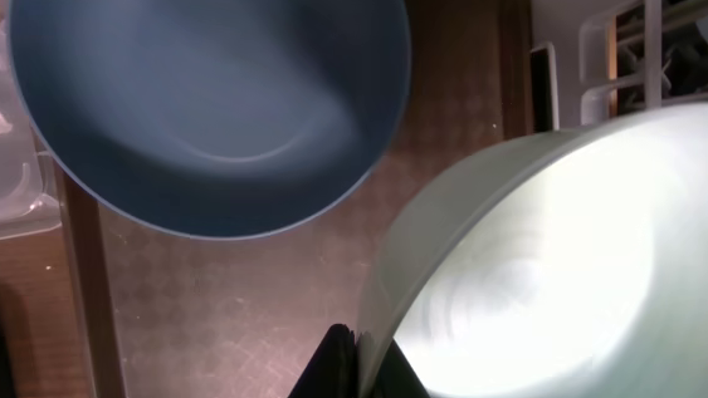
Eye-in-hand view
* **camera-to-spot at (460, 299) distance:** 116 mm
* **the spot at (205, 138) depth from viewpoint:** 258 mm
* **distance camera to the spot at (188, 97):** 254 mm
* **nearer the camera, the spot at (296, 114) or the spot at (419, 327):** The spot at (419, 327)
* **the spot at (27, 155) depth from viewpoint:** 240 mm
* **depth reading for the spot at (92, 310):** 248 mm
